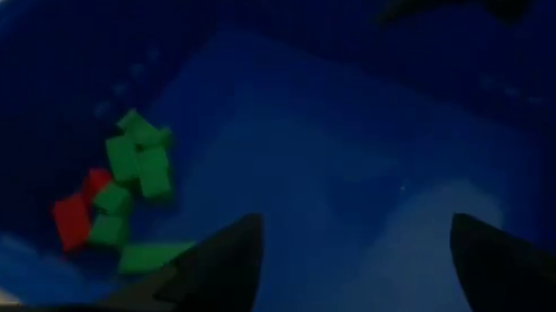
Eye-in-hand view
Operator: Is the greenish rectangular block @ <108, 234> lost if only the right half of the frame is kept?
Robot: yes
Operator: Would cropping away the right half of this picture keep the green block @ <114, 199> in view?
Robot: yes
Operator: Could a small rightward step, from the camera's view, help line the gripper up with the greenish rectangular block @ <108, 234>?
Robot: no
